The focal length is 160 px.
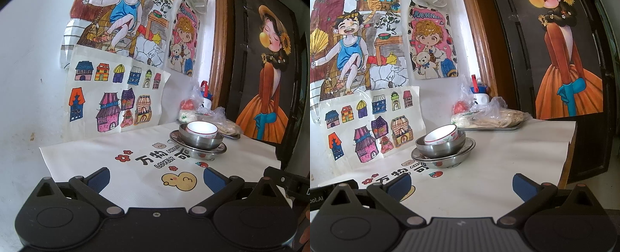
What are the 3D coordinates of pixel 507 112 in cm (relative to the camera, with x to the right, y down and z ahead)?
(15.7, -5.1, 57.3)

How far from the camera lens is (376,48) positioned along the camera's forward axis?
45.2 centimetres

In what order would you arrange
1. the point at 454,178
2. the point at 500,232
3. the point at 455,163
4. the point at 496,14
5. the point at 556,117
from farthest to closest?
the point at 556,117
the point at 496,14
the point at 455,163
the point at 454,178
the point at 500,232

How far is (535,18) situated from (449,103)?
80.7 cm

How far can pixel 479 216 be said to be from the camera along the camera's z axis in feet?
0.620

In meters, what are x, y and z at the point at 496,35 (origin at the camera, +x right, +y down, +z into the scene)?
(0.178, -0.516, 0.779)

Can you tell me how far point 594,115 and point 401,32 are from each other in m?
1.290

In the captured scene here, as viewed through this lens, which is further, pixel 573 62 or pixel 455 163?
pixel 573 62

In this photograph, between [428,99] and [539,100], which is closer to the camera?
[428,99]

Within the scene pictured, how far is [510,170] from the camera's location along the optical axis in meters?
0.291

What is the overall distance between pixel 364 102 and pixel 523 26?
3.185 ft

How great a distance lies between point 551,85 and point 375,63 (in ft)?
3.145

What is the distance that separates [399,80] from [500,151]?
426 millimetres

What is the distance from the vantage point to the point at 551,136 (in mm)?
412

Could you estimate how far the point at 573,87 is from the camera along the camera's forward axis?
2.817 ft

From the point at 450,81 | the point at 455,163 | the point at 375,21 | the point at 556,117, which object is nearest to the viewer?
the point at 455,163

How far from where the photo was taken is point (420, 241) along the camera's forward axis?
0.137 ft

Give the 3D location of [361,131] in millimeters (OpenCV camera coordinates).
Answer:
(-330, 14, 428)

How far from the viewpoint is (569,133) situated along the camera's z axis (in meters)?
0.405

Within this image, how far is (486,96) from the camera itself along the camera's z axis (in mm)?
729

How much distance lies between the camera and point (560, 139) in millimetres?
377

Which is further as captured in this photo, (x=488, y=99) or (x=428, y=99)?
(x=488, y=99)

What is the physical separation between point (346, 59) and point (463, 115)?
488 millimetres
